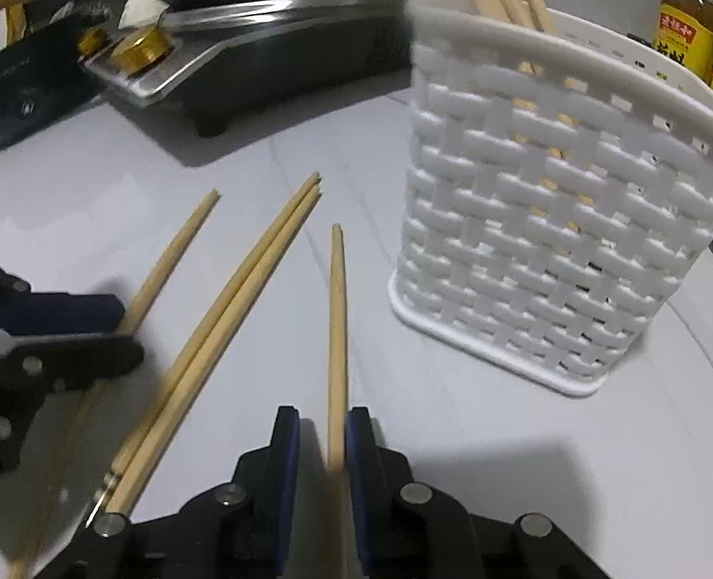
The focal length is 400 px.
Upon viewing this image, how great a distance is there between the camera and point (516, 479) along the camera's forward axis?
11.7 centimetres

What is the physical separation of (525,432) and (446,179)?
0.093 meters

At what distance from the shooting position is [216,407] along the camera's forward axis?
5.22 inches

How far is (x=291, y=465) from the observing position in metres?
0.089

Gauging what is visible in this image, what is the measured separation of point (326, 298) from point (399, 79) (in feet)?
0.939

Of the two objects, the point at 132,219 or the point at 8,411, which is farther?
the point at 132,219

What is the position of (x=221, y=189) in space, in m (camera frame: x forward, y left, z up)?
(0.222, 0.080, 0.062)

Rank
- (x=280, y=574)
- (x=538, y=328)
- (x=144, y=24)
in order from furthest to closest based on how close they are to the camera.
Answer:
(x=144, y=24) > (x=538, y=328) > (x=280, y=574)

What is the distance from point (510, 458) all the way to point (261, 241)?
5.62 inches

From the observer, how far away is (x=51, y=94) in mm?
329

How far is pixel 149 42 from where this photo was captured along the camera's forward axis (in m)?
0.188

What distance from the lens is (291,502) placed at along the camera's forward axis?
0.079 meters

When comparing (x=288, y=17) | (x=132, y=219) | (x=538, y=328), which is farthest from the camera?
(x=288, y=17)

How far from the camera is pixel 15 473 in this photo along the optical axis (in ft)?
0.339

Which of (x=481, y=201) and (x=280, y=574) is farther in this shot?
(x=481, y=201)

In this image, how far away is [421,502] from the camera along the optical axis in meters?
0.076

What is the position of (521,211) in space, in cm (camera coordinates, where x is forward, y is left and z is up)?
(9.8, -4.4, 2.1)

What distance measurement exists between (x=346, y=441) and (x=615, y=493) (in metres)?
0.106

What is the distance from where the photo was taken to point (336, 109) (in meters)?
0.295

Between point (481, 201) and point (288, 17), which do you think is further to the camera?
point (288, 17)

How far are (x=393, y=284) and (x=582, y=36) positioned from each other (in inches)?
5.49

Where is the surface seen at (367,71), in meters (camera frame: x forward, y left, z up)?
(0.334, -0.014, 0.207)

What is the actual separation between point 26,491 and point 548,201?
20.8 cm
